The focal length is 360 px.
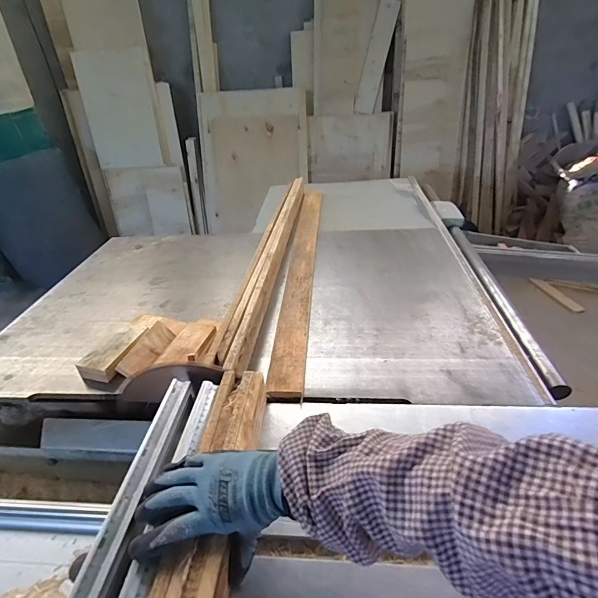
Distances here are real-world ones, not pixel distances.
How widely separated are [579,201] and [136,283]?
8.105 feet

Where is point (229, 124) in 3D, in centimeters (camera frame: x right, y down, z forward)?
(-41.4, -103.5, 216.2)

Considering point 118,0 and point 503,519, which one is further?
point 118,0

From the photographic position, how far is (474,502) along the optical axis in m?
0.220

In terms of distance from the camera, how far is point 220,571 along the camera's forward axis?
34.8 cm

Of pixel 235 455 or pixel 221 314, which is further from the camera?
pixel 221 314

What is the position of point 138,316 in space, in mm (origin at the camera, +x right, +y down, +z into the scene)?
(-349, 38, 794)

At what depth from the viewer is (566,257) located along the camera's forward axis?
3.787ft

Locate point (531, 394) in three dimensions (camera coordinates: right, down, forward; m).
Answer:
(0.360, 0.147, 0.564)

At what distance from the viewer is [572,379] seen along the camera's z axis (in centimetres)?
157.1

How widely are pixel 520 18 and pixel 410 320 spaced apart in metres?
2.024

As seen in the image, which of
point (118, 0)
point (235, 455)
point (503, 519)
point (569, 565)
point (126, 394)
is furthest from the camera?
point (118, 0)

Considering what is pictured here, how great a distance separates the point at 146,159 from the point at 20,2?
951 mm

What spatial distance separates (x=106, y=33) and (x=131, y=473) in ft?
8.018

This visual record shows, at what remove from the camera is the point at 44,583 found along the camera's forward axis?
18.73 inches

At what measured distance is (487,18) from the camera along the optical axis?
5.892 ft

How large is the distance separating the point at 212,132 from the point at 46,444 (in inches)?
79.18

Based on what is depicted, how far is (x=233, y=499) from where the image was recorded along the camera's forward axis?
0.368 m

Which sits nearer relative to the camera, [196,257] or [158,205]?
[196,257]

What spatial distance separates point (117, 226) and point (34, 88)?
2.779 ft

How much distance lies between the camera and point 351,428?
0.538 meters

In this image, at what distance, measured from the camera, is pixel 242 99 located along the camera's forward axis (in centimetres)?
208.8

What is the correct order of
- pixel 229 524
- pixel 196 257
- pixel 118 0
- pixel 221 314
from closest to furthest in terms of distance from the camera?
pixel 229 524 → pixel 221 314 → pixel 196 257 → pixel 118 0
